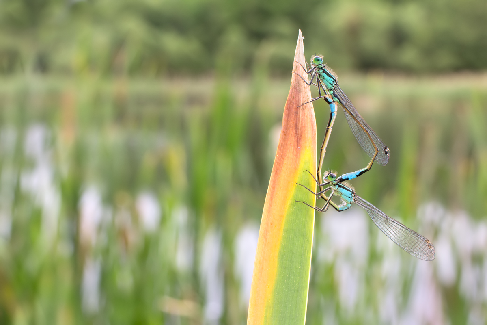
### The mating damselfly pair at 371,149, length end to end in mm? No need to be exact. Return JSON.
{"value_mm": 40}

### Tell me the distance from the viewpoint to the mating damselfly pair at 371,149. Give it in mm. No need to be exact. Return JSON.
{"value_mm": 103}

